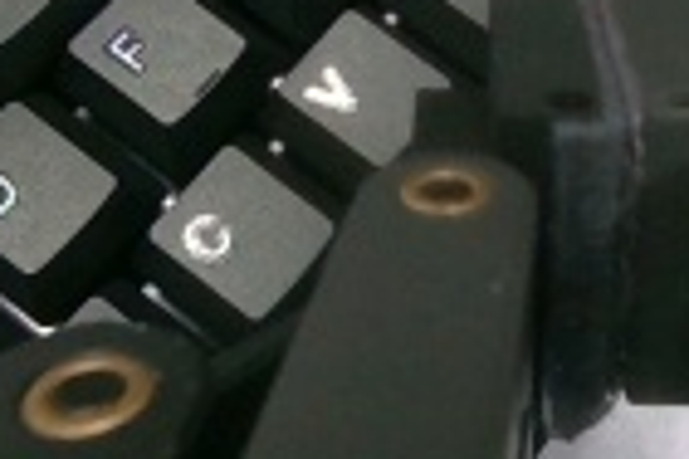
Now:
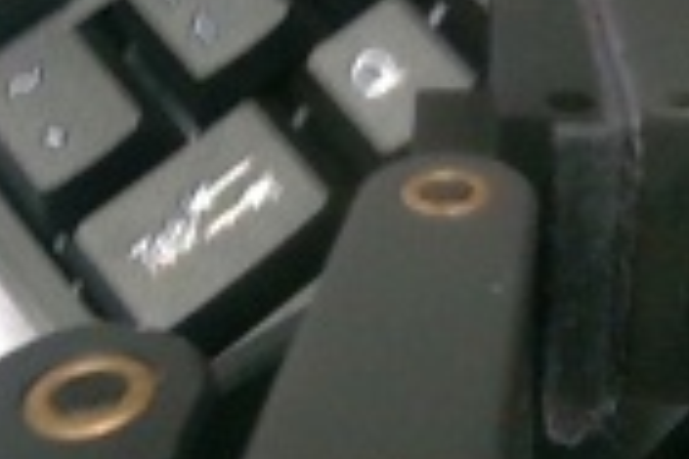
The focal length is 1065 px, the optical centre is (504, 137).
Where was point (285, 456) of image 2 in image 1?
on the gripper
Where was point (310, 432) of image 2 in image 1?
on the gripper
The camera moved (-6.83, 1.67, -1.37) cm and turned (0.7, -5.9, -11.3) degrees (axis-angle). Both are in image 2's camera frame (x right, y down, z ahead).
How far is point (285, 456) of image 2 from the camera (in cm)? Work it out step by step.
In image 1: it moves with the camera, so can't triangulate
Depth by eye ≈ 5.6 cm
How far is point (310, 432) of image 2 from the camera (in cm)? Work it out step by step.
In image 1: it moves with the camera, so can't triangulate
Depth by eye ≈ 5.8 cm
